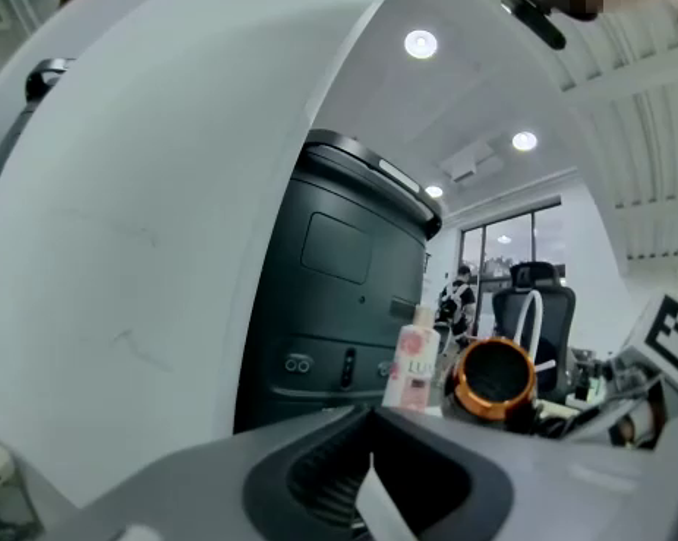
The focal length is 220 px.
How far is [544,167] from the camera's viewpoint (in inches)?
149.87

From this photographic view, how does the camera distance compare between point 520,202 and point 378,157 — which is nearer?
point 378,157

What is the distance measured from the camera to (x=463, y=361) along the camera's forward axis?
13.0 centimetres

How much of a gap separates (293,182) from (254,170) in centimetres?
36.8

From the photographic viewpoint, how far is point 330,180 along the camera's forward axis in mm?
494

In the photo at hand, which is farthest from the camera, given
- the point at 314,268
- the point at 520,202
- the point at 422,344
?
the point at 520,202

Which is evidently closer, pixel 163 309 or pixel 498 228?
pixel 163 309

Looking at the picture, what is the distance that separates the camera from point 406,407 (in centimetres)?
26.0

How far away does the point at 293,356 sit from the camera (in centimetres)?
40.6

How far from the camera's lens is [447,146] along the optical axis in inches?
183.29

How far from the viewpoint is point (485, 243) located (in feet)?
19.09

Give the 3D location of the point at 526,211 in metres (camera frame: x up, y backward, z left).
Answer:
(1.751, -4.685, -4.933)

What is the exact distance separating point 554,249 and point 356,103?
5.66 metres

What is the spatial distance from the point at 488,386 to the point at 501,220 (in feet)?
23.62

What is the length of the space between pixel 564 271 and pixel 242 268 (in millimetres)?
6057

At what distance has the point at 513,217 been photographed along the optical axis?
509.9cm

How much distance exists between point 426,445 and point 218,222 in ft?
0.45

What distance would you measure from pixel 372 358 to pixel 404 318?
144mm

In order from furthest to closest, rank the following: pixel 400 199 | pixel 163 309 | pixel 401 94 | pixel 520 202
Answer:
pixel 520 202 > pixel 401 94 > pixel 400 199 > pixel 163 309

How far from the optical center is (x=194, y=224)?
0.11 metres

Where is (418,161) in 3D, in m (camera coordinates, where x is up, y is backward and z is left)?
(2.894, -5.312, -1.984)

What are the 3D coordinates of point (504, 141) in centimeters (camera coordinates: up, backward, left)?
(305.0, -385.9, -357.6)

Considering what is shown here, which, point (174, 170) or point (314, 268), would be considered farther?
point (314, 268)
